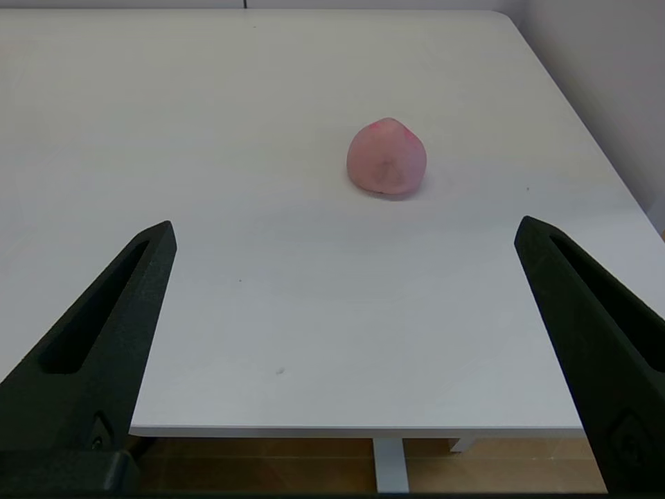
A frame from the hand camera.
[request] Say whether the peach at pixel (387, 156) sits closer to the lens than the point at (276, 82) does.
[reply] yes
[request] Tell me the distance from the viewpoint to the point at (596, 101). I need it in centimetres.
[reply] approximately 55.9 centimetres
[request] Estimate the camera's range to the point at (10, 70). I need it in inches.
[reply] approximately 18.0 inches
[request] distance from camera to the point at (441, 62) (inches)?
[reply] approximately 23.7 inches
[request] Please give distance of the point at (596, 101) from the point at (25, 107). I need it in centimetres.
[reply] approximately 64.3 centimetres
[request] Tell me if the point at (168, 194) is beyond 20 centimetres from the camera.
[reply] yes
